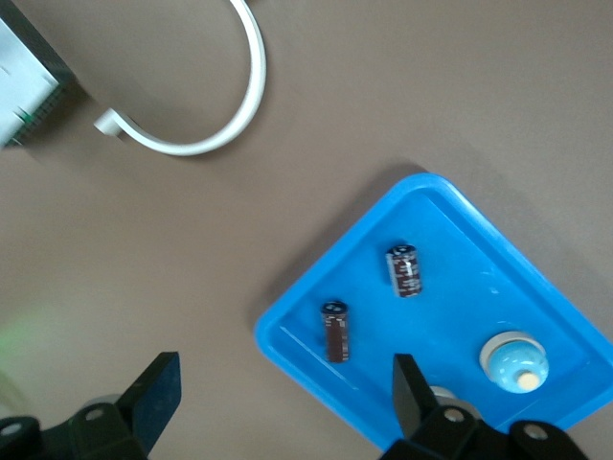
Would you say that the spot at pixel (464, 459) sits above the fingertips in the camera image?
no
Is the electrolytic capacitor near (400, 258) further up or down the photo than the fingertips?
up
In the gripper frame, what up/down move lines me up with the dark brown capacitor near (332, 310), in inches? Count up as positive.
-1.5
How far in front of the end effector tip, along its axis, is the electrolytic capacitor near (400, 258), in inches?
7.8
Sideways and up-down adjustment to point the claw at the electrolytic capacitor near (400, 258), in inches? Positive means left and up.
(-3.9, 0.8)
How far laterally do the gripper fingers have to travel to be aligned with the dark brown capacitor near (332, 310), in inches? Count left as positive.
-1.4
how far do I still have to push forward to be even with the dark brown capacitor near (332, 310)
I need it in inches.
8.8
